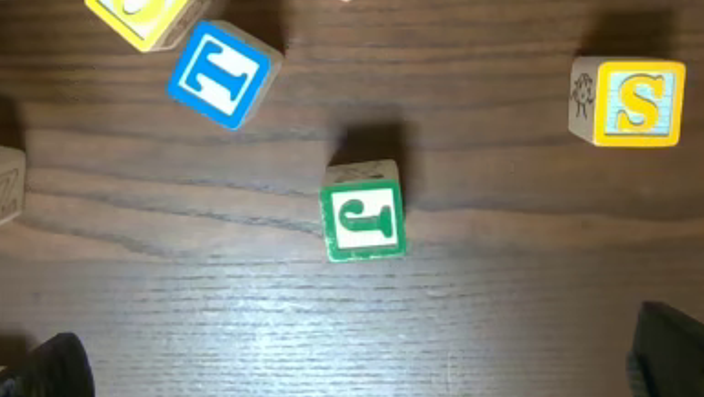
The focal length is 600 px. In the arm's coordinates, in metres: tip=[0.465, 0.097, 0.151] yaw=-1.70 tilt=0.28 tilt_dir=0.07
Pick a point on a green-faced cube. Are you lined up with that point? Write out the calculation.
Green-faced cube: pixel (361, 200)
Where the gripper would land: (363, 191)
Error right in the image ≈ -0.001 m
Error up in the image ≈ -0.004 m
Image right, in the arm's axes = (cos(yaw), sin(yaw)) = (cos(-1.70), sin(-1.70)) = (-0.129, -0.992)
Image up, in the arm's axes = (-sin(yaw), cos(yaw)) = (0.992, -0.129)
Move = error right × image right + error up × image up = -0.001 × (-0.129, -0.992) + (-0.004) × (0.992, -0.129) = (-0.004, 0.002) m
Goal = tip + move = (0.465, 0.097) + (-0.004, 0.002) = (0.461, 0.099) m
Distance to move = √((-0.004)² + 0.002²) = 0.004 m
Lined up (within 0.02 m)? 0.004 < 0.02, so yes
